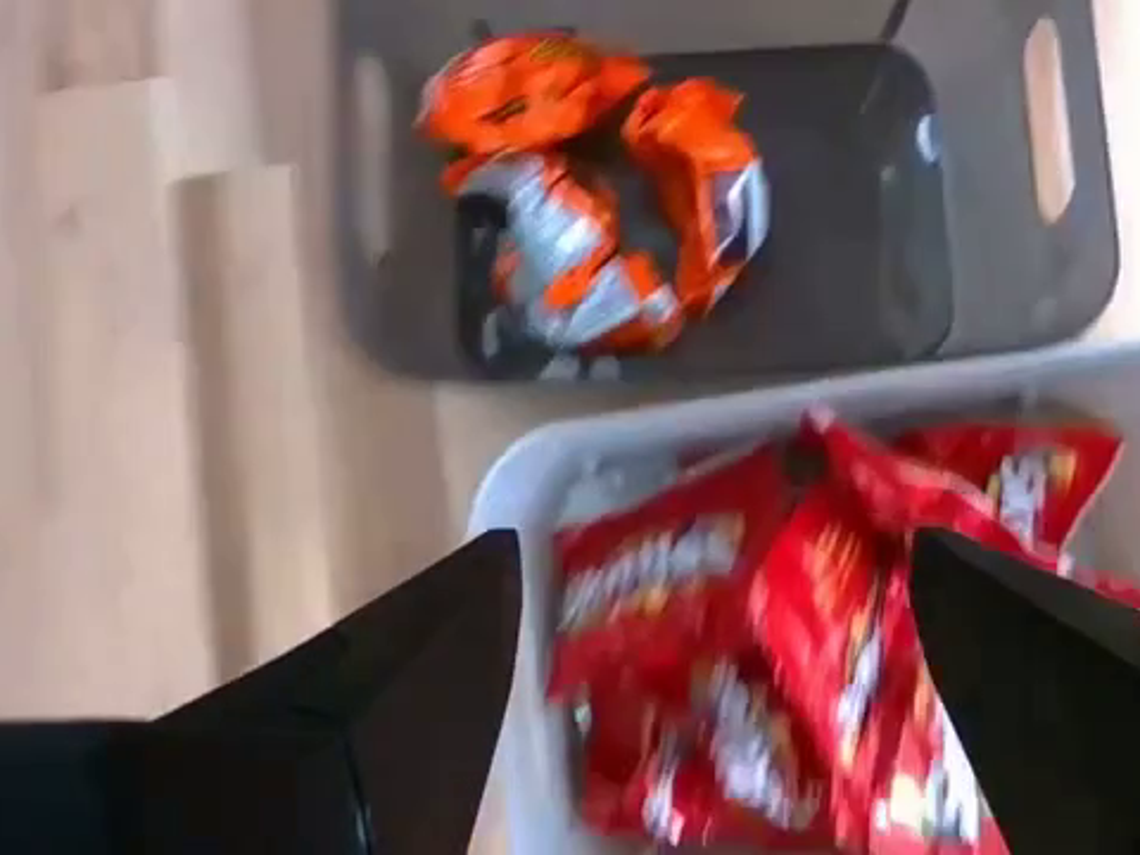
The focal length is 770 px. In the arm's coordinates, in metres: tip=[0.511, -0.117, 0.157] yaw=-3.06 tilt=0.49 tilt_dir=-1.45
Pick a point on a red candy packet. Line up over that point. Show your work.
Red candy packet: pixel (656, 561)
Spot straight below the gripper: (699, 545)
Gap right in the picture ≈ -0.012 m
Gap up in the picture ≈ -0.004 m
Picture right, in the arm's axes = (cos(yaw), sin(yaw)) = (cos(-3.06), sin(-3.06)) = (-0.997, -0.082)
Picture up, in the arm's axes = (-sin(yaw), cos(yaw)) = (0.082, -0.997)
Move = gap right * picture right + gap up * picture up = -0.012 * (-0.997, -0.082) + (-0.004) * (0.082, -0.997) = (0.012, 0.005) m
New position = tip + move = (0.511, -0.117) + (0.012, 0.005) = (0.523, -0.112) m
Distance to move = sqrt(0.012^2 + 0.005^2) = 0.013 m
Lined up to begin with (within 0.02 m)? 0.013 < 0.02, so yes
